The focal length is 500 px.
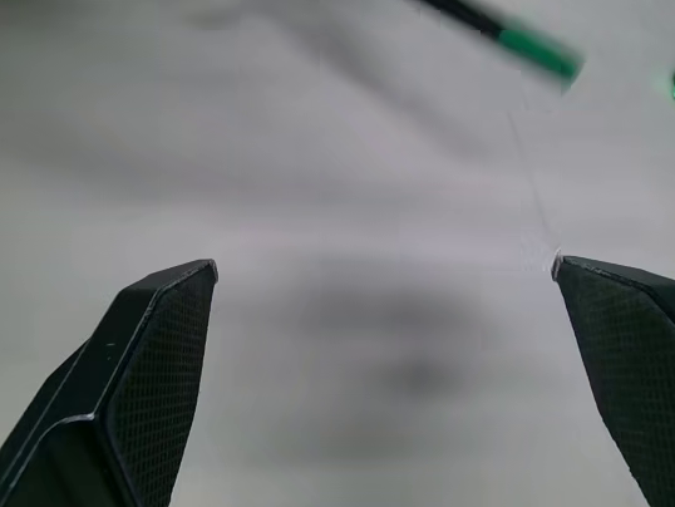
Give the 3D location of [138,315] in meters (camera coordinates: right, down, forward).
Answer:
(-0.028, 0.009, 0.069)

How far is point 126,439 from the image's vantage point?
6.1 cm

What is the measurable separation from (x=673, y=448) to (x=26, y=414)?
8.4 cm

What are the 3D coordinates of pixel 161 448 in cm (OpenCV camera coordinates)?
(-2.6, 2.8, 7.1)

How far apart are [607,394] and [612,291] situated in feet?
0.059

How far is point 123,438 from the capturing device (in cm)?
6.0

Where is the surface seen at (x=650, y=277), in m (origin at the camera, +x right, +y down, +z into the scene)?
(0.050, 0.004, 0.081)

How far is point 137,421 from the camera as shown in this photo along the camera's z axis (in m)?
0.064

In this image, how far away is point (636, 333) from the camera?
7.8 cm

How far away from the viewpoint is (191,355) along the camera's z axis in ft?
0.282

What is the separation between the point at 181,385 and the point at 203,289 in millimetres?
20

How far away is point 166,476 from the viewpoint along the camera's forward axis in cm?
7.2

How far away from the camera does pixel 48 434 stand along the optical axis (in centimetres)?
5.4

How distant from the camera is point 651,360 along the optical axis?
74 mm

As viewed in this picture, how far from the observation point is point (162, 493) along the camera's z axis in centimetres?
7.0
